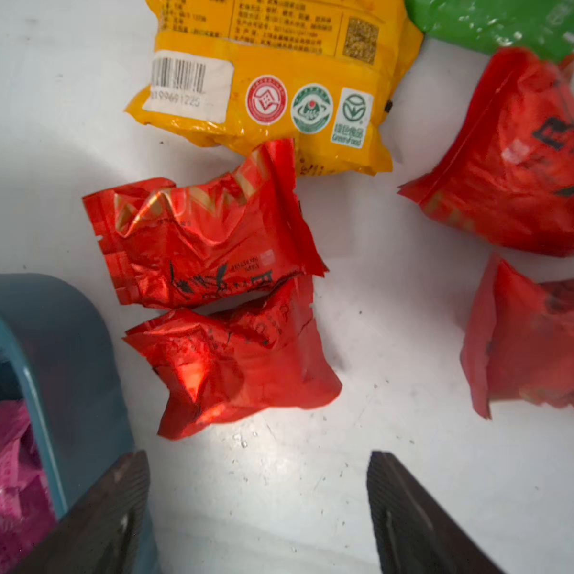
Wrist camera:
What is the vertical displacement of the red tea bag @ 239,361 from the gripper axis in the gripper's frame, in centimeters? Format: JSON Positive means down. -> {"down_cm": -1.0}
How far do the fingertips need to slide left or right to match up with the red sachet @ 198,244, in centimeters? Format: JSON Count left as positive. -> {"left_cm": 2.4}
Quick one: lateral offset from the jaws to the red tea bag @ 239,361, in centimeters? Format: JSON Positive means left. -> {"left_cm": 0.9}
